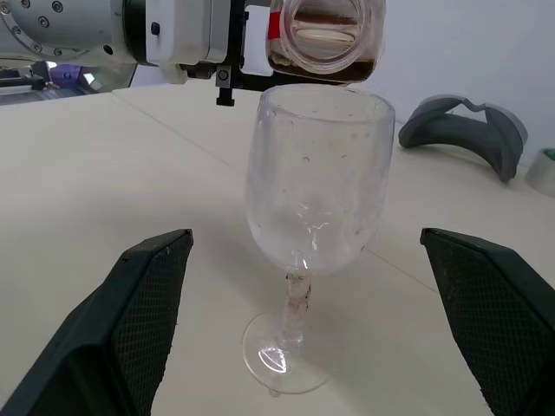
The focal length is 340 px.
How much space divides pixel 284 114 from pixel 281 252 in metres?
0.07

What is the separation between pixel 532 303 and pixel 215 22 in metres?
0.18

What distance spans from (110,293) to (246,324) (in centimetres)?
21.6

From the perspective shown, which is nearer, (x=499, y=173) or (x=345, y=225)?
(x=345, y=225)

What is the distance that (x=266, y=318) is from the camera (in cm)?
27.2

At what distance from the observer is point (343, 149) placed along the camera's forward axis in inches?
5.54

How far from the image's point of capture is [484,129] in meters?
0.53

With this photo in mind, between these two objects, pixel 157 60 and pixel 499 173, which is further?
pixel 499 173

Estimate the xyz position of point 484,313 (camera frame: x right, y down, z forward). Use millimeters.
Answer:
(46, 23, 74)

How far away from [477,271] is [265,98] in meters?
0.11

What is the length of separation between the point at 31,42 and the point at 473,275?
10.49 inches

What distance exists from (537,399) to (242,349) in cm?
21.2

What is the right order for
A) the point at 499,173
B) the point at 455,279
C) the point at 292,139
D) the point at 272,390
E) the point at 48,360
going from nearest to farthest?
the point at 48,360 < the point at 455,279 < the point at 292,139 < the point at 272,390 < the point at 499,173

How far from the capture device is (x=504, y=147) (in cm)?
50.7

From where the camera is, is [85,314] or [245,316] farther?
[245,316]

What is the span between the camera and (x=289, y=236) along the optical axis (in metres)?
0.16

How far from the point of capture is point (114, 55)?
0.21 m

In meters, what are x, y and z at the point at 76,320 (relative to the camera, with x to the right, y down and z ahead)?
(-0.035, 0.020, 0.060)

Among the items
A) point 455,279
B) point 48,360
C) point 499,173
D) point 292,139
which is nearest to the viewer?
point 48,360

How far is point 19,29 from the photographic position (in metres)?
0.21

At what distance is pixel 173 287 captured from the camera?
85mm

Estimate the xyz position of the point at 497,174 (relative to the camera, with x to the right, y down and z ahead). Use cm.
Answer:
(37.0, -5.3, 55.4)

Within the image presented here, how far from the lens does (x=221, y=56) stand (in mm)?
191
